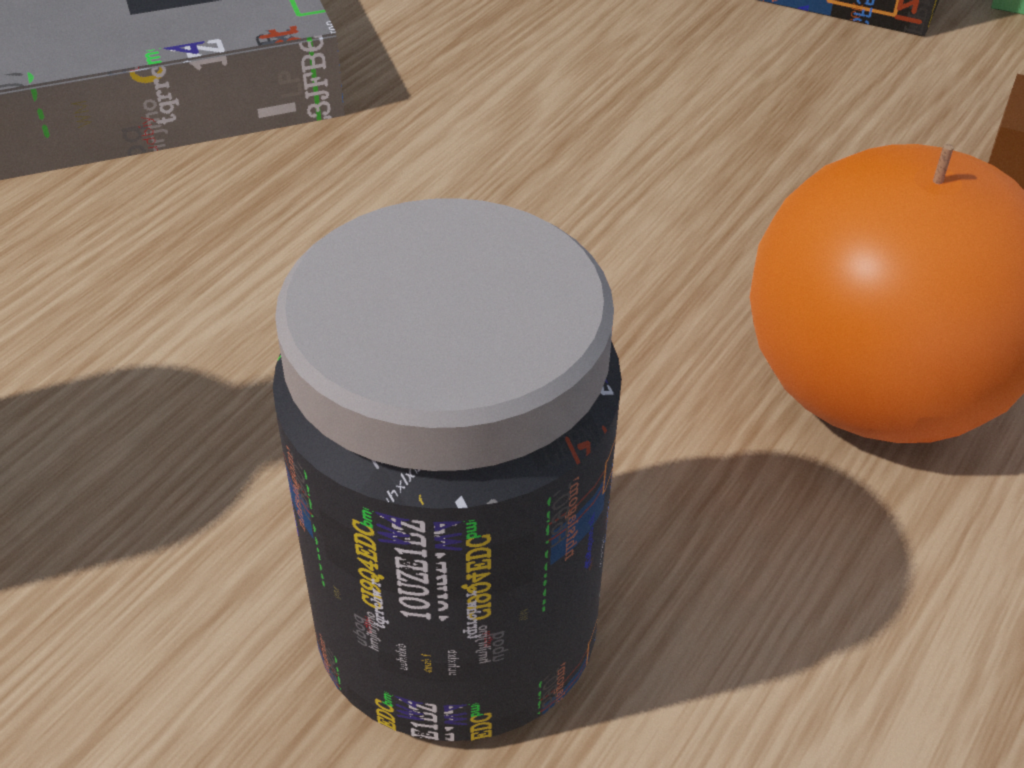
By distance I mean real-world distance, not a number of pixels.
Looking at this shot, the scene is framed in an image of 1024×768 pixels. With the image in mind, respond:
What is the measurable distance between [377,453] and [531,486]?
2.8 cm

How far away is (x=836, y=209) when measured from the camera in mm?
316

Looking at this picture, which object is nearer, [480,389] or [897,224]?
[480,389]

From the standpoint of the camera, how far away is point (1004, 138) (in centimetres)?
42.3

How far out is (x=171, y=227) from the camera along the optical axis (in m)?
0.42

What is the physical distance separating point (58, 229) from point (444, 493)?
245mm

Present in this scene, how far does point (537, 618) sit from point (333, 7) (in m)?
0.34

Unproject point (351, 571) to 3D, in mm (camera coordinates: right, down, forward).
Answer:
(-31, 36, 245)

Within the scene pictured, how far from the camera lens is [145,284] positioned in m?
0.40

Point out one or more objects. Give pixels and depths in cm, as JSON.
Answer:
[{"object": "jar", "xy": [449, 459], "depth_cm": 21.8}]

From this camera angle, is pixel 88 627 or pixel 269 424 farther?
pixel 269 424

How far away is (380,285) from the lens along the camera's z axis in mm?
234

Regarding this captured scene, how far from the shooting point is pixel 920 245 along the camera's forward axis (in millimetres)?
303

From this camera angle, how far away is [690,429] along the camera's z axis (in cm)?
35.6

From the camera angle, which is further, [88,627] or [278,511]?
[278,511]

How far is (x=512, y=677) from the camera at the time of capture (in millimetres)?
268

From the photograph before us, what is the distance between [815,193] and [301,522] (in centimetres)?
15.9

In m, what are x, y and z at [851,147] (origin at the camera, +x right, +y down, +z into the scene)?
(0.120, -0.084, 0.451)
